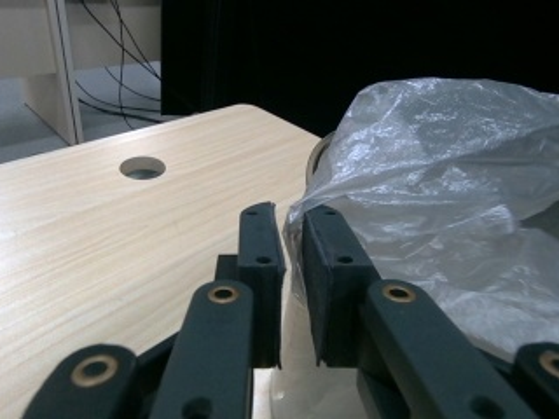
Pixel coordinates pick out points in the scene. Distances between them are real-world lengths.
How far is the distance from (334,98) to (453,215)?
3.881 feet

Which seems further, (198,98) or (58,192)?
(198,98)

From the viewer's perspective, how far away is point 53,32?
1326 mm

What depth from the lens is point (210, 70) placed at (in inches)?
57.78

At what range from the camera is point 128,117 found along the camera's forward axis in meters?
1.847

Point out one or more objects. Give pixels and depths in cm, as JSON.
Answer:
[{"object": "bag", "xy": [465, 175], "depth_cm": 16.1}]

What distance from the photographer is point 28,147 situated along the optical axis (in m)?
1.552

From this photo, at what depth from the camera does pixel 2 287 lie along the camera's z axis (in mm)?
260

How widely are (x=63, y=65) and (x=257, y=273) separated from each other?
1.671 metres

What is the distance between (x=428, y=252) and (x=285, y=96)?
1.332 m

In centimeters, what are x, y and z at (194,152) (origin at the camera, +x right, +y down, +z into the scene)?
(-10.5, -7.0, 46.0)

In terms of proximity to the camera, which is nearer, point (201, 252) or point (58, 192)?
point (201, 252)

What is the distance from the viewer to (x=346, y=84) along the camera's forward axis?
48.23 inches

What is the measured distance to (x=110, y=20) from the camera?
1.425 metres

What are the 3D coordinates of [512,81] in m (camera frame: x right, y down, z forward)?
(0.557, -0.308, 0.934)

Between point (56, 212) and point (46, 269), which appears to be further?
point (56, 212)

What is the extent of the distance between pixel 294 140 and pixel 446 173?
1.274 ft

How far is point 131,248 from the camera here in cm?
31.3
